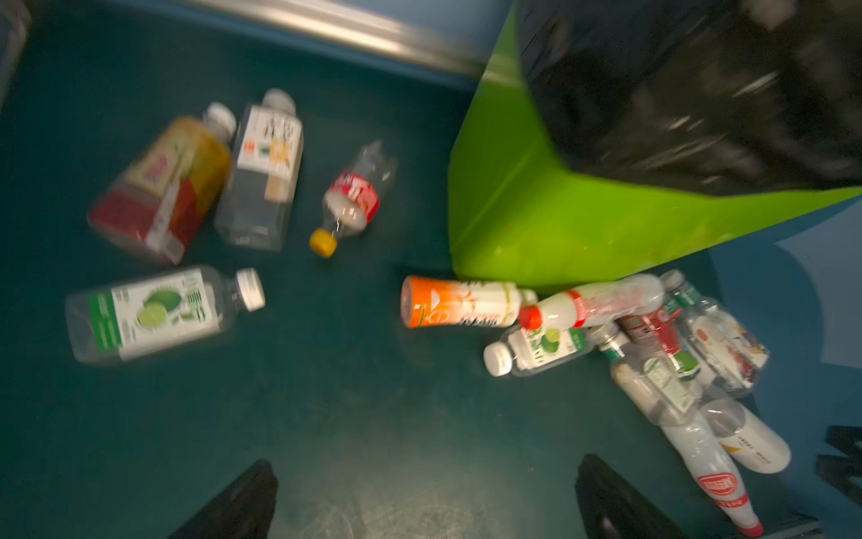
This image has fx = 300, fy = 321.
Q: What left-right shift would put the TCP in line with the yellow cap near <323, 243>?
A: Looks like 12.0cm left.
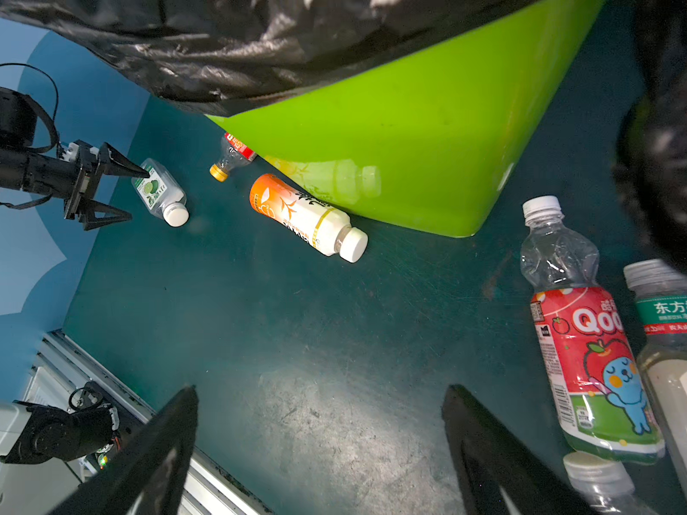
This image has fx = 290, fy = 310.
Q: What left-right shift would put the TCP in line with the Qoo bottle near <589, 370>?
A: Looks like 22.4cm right.
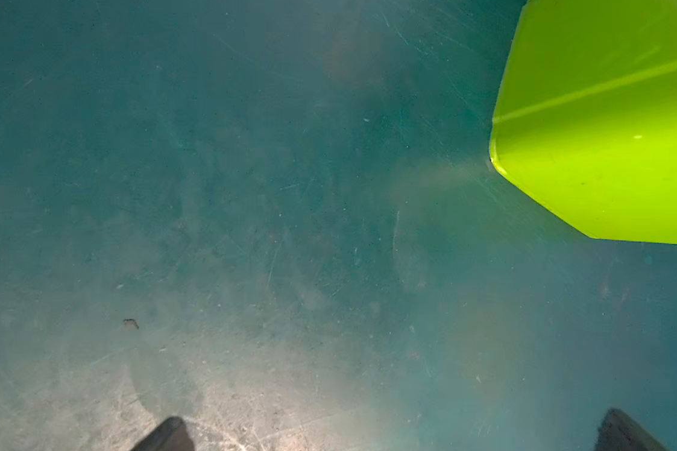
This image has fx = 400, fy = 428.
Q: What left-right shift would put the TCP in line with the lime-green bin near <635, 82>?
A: Looks like 18.2cm right.
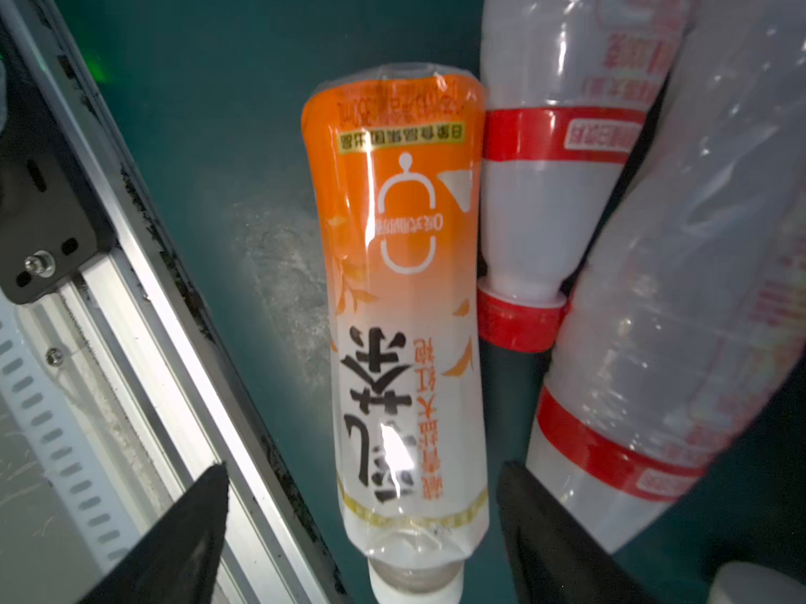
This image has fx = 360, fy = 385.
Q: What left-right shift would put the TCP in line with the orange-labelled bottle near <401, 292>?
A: Looks like 1.5cm right.
